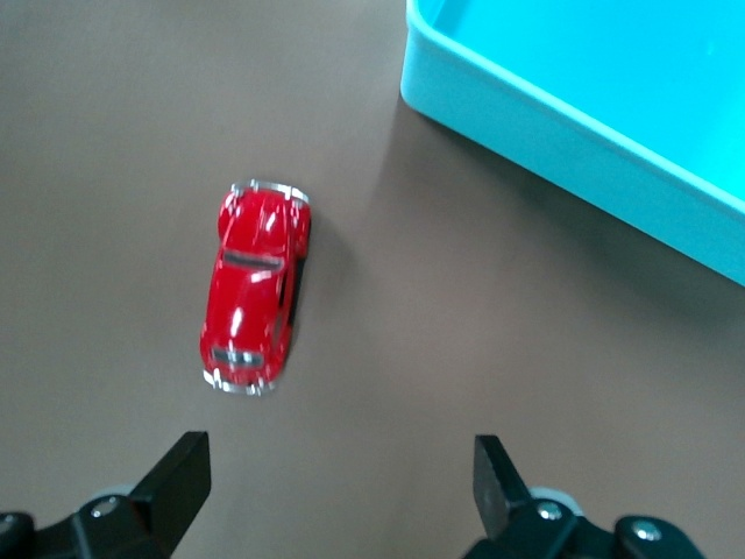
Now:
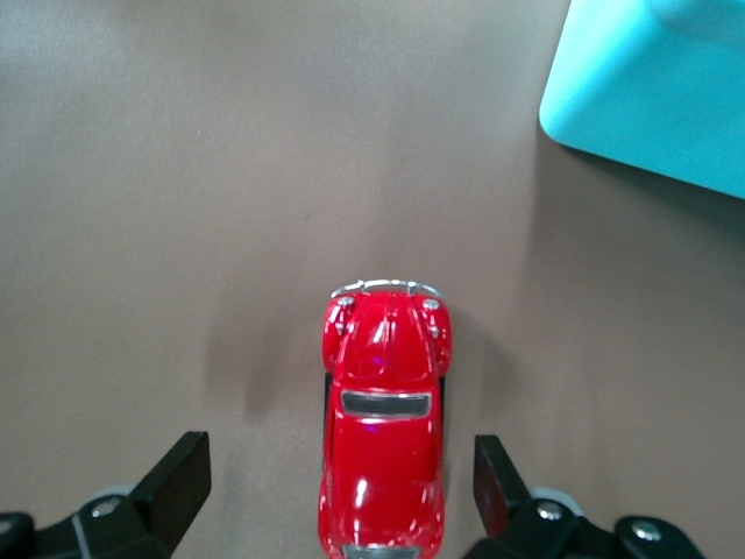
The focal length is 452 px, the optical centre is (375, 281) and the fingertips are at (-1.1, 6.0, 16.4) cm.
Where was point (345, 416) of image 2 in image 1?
[224, 266]
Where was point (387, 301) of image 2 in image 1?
[266, 196]
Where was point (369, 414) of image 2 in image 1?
[240, 266]
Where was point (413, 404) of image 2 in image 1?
[271, 264]
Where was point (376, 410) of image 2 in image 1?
[245, 264]
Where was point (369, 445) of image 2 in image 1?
[237, 285]
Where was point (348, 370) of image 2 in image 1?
[231, 238]
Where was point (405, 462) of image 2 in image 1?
[258, 300]
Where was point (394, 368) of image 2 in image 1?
[261, 239]
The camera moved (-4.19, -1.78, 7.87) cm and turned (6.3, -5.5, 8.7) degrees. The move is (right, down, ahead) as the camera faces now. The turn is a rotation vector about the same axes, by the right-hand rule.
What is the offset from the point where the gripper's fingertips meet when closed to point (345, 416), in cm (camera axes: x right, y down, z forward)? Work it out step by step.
Same point in image 1: (224, 266)
Lens distortion: small
Corrected for the turn = (224, 266) rotated by (-6.3, 5.5, -8.7) degrees = (273, 335)
Shift in y = 335 - 416 = -81 px
Pixels from centre = 335 - 281 = 54 px
Depth = (focal length * move down - pixels from centre * move ahead) / shift = (452 * (-1.78) - 54 * 7.87) / (-81) = (-804.56 - 424.98) / (-81) = -1229.54 / (-81) = 15.2 cm
Right of the camera = (x - centre x) * depth / focal length = (345 - 375) * 15.2 / 452 = -1.0 cm
Down from the camera = (y - centre y) * depth / focal length = (416 - 281) * 15.2 / 452 = 4.5 cm
Offset = (right, down, depth) - fingertips = (-1.0, 4.5, 15.2) - (-1.1, 6.0, 16.4) = (0.1, -1.5, -1.2) cm
Would the fingertips close on that exact spot? maybe
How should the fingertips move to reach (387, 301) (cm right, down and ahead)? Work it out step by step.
Same point in image 1: (266, 196)
Lens distortion: small
Corrected for the turn = (266, 196) rotated by (-6.3, 5.5, -8.7) degrees = (304, 261)
Shift in x = 304 - 387 = -83 px
Pixels from centre = 304 - 375 = -71 px
Depth = (focal length * move right - pixels from centre * move ahead) / shift = (452 * (-4.19) - (-71) * 7.87) / (-83) = (-1893.88 - (-558.77)) / (-83) = -1335.11 / (-83) = 16.1 cm
Right of the camera = (x - centre x) * depth / focal length = (387 - 375) * 16.1 / 452 = 0.4 cm
Down from the camera = (y - centre y) * depth / focal length = (301 - 281) * 16.1 / 452 = 0.7 cm
Offset = (right, down, depth) - fingertips = (0.4, 0.7, 16.1) - (-1.1, 6.0, 16.4) = (1.5, -5.3, -0.3) cm
Would the fingertips close on that exact spot? no
